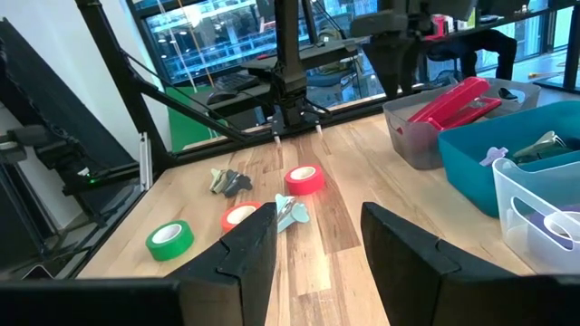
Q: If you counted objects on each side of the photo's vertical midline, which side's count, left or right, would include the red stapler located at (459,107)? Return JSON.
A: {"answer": "right"}
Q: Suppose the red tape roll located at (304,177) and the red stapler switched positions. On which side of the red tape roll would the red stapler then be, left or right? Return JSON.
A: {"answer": "left"}
